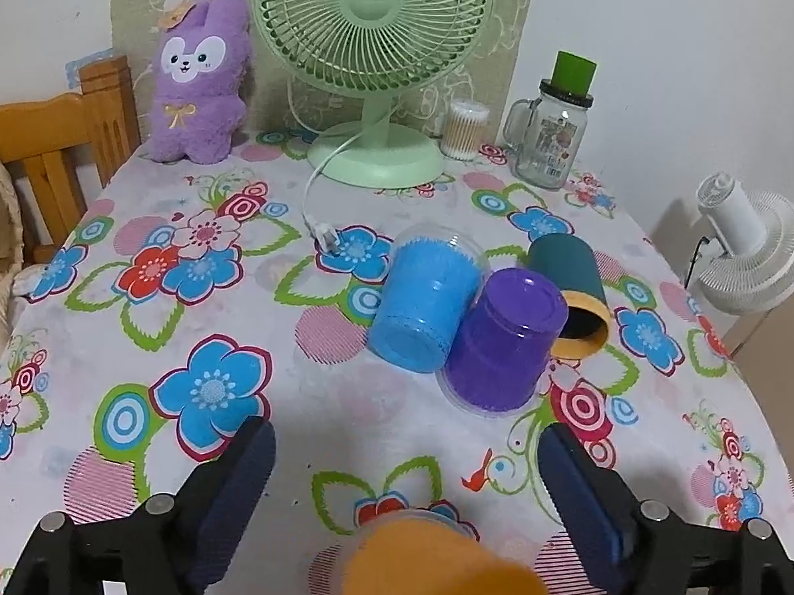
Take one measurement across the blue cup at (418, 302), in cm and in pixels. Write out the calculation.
Actual size ≈ 9.9 cm
Edges: (390, 363), (452, 232)
Size in the image = √((452 − 390)² + (363 − 232)²) = 145 px
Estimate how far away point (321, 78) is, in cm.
34.6
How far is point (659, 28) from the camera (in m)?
0.451
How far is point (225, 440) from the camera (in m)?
0.222
